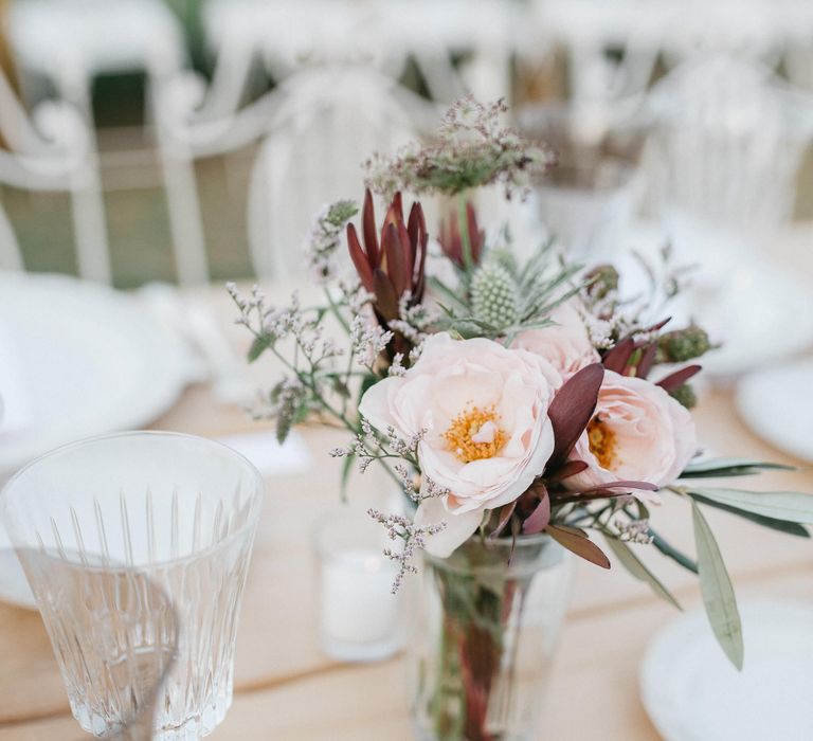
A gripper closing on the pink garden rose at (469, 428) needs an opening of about 0.078 m.
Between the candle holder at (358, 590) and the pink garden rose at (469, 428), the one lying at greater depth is the candle holder.
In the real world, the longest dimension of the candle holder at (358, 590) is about 0.071 m.
